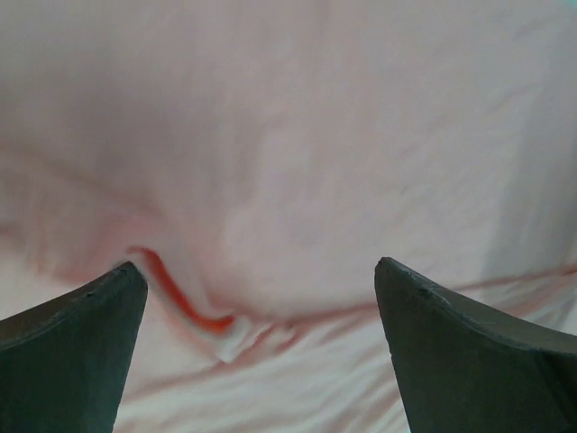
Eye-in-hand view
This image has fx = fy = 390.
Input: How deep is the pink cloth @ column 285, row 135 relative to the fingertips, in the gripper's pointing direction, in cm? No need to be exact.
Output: 8 centimetres
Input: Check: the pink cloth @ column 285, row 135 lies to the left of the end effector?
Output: no
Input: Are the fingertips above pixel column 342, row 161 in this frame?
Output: no
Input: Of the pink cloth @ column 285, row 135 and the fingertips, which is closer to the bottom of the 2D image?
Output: the fingertips
